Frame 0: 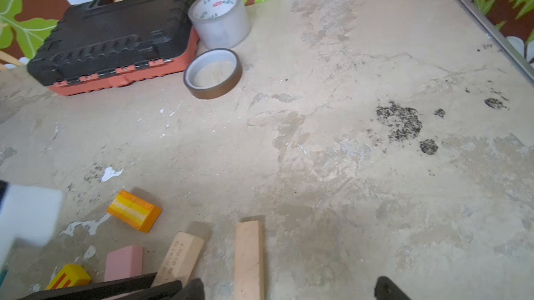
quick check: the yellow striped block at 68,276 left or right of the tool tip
Left
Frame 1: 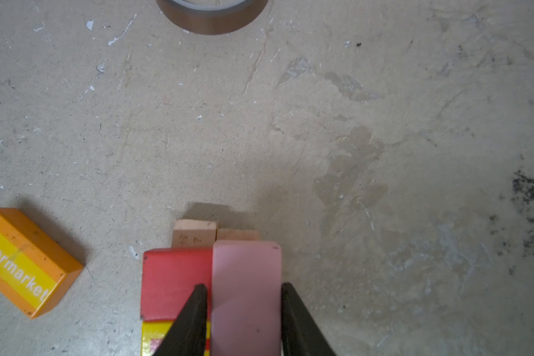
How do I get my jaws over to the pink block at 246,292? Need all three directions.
0.00 metres right / 0.02 metres up / 0.01 metres back
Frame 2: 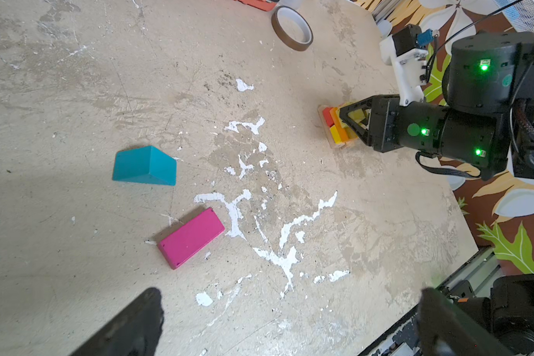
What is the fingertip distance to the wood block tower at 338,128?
0.37 metres
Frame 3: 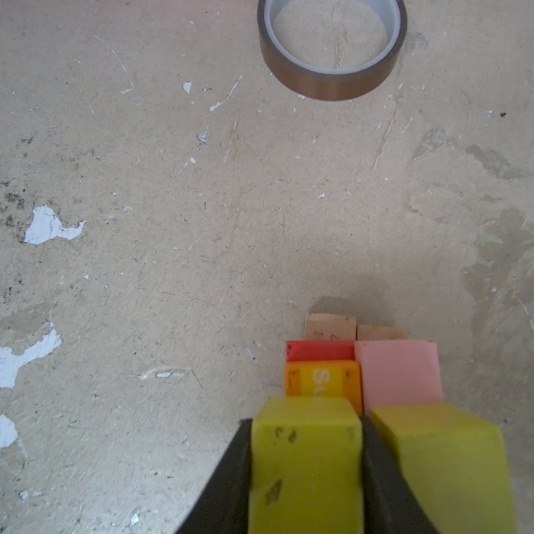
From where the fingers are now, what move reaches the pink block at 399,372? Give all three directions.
0.04 metres right / 0.00 metres up / 0.02 metres forward
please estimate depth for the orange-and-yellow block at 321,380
0.11 metres
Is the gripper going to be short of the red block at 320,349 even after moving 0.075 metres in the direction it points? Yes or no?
No
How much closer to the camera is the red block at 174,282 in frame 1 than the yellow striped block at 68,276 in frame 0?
0.11 metres
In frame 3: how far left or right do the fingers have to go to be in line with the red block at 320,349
0.01 metres right
